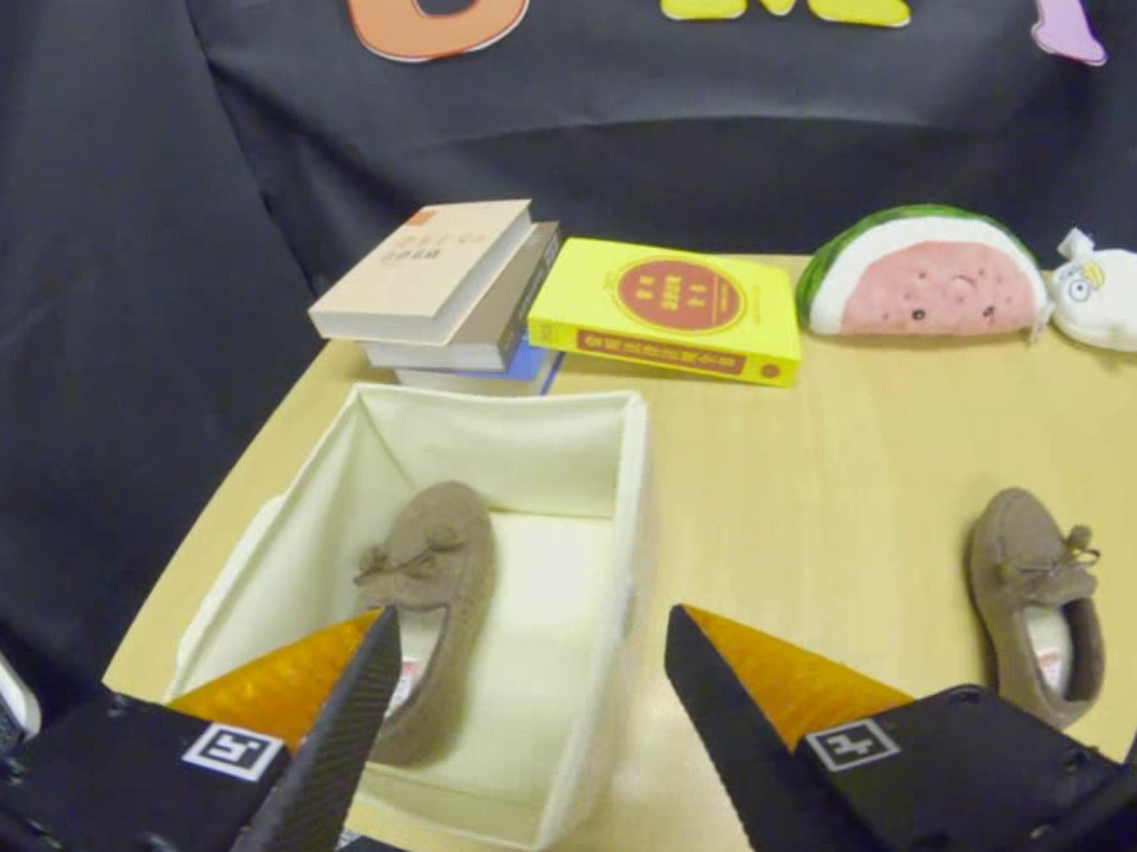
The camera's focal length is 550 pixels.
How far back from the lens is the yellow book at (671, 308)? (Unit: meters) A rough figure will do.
Somewhere near 0.54 m.

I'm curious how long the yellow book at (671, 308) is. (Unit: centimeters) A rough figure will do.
I'd guess 27 cm.

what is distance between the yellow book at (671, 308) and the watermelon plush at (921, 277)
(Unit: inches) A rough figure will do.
Close to 11 in.

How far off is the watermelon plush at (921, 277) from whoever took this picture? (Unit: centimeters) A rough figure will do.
Approximately 46 cm.

